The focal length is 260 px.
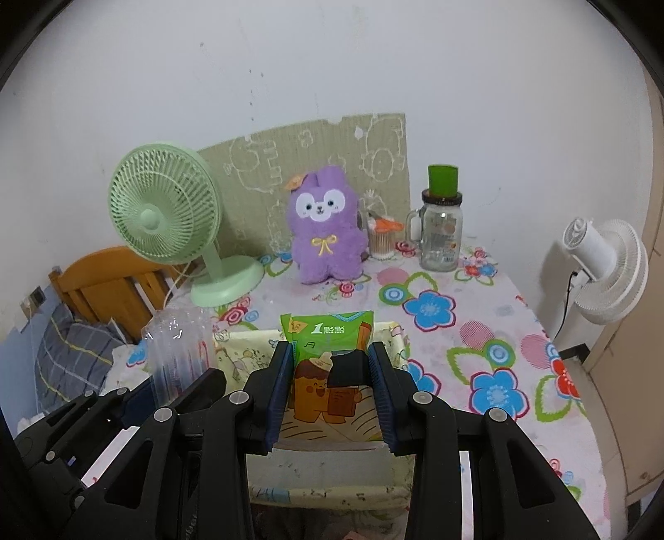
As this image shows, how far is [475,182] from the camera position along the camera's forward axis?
46.8 centimetres

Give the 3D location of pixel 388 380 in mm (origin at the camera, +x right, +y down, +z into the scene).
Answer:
(21, 35, 88)

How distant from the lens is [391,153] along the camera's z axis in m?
0.456

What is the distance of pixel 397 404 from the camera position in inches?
2.91

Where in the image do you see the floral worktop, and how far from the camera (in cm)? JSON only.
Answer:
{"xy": [477, 332], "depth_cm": 31.0}

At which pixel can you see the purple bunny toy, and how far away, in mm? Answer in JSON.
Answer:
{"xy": [326, 227], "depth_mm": 431}

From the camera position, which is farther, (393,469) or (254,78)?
(254,78)

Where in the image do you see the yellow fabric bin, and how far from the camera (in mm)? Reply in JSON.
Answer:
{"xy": [394, 345], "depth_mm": 211}

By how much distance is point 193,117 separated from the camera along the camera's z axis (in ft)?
1.343

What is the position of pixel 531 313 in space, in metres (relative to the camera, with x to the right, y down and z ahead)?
(0.319, 0.045, 0.310)

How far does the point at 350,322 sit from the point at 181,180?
1.058 ft

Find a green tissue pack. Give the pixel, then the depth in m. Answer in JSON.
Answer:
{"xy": [328, 366], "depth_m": 0.109}

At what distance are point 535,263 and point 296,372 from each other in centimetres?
76.7

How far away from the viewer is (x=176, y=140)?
1.432ft

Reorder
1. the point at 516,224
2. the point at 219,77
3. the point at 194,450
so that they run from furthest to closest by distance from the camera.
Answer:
1. the point at 516,224
2. the point at 219,77
3. the point at 194,450

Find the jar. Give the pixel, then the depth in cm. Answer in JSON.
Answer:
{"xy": [440, 237], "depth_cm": 39.7}

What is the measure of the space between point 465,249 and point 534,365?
0.307 m

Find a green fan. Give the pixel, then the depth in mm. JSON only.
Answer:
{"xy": [162, 216], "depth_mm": 308}

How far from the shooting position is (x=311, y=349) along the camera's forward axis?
11.6cm

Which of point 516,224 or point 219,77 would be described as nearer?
point 219,77

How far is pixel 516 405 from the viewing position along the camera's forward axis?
0.209 m

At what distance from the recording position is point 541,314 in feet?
2.184

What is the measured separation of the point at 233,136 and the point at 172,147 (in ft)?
0.690
